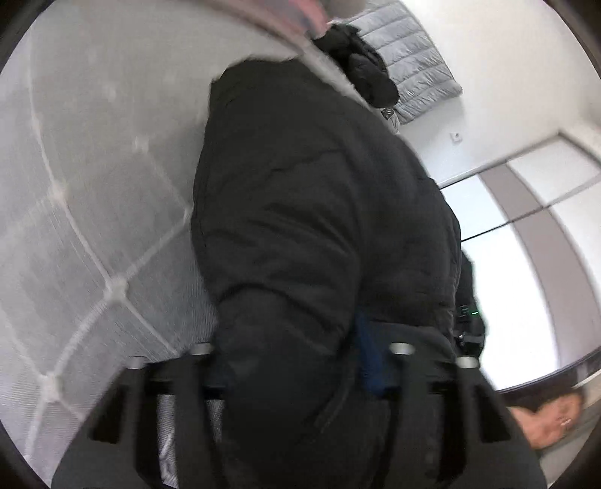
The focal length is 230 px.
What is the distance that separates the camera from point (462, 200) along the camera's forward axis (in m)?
1.497

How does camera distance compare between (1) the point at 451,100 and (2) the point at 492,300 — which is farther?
(1) the point at 451,100

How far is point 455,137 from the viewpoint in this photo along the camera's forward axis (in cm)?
141.0

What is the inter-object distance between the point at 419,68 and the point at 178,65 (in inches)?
68.39

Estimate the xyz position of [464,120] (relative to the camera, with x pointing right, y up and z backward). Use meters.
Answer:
(1.308, 0.990, -1.281)

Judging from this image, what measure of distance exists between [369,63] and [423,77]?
746mm

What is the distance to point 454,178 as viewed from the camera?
1639 mm

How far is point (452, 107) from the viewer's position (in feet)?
4.130

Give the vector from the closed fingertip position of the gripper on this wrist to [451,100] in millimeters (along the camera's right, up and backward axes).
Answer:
(1172, 1149, -1095)

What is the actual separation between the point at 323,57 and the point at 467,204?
4.876 ft

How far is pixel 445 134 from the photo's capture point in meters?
1.434

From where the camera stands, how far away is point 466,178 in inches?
62.16

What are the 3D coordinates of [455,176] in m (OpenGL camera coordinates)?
(1.366, 0.608, -1.625)

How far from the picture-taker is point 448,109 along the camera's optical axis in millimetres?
1287

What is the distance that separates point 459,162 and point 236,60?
6.490 feet

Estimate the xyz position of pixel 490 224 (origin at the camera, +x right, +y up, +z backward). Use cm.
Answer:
(128.2, 14.4, -114.9)

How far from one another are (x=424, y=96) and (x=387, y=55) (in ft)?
1.317

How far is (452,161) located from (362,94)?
119.5 centimetres

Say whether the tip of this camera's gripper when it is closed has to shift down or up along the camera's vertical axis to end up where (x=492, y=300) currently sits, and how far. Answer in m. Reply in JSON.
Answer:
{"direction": "down", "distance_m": 0.248}

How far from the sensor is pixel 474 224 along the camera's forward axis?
1.278m

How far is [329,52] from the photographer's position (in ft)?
2.577
